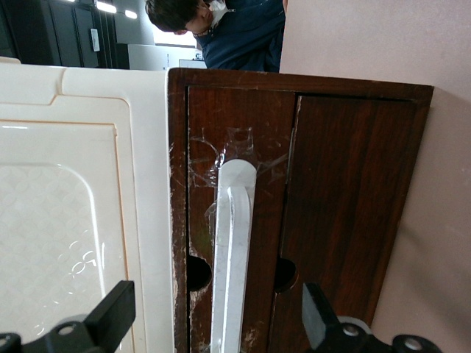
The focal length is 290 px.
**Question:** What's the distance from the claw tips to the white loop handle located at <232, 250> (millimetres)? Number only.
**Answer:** 47

